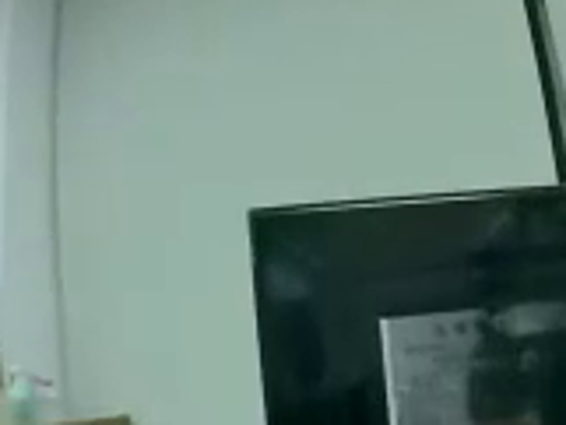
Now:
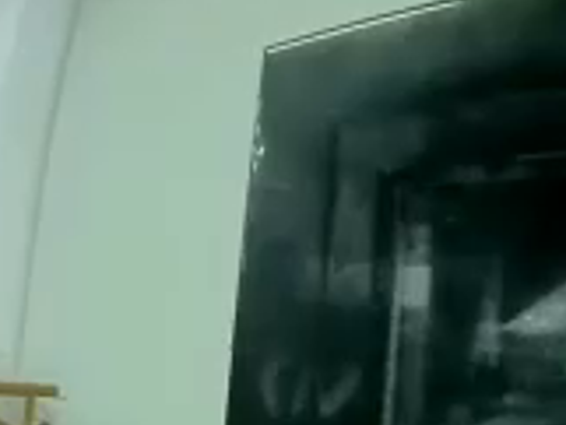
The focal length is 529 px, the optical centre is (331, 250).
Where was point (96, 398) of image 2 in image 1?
[157, 418]
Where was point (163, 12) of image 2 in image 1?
[142, 75]
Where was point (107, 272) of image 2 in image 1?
[140, 309]
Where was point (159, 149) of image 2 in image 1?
[166, 198]
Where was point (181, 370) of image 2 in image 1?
[224, 379]
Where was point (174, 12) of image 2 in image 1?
[152, 75]
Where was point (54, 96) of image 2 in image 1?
[51, 161]
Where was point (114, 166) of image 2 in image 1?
[126, 218]
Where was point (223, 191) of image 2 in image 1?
[232, 228]
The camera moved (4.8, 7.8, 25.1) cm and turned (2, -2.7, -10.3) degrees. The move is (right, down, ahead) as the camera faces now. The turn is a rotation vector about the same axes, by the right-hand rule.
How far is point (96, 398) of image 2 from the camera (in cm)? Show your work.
Match in image 1: (157, 418)
Lens distortion: too large to triangulate
Depth ≈ 127.8 cm
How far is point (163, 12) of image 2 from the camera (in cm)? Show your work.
Match in image 1: (142, 75)
Lens distortion: too large to triangulate
Depth ≈ 137.7 cm
